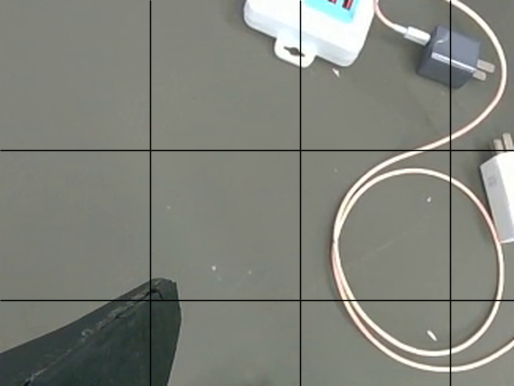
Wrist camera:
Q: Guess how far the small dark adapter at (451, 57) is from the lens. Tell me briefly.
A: About 40.2 cm from the camera.
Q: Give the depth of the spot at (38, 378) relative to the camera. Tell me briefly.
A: Around 9.1 cm.
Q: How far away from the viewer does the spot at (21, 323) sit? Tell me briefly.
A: About 35.4 cm.
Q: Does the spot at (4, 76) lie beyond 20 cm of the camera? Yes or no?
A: Yes
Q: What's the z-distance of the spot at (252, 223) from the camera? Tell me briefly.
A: The spot at (252, 223) sits about 38.5 cm away.
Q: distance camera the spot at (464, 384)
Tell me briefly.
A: Somewhere near 37.3 cm.
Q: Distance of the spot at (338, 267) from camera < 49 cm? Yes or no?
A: Yes
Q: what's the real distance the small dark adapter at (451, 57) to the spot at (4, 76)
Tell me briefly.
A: Looks like 27.9 cm.
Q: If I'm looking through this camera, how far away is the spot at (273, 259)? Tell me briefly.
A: Approximately 38.0 cm.
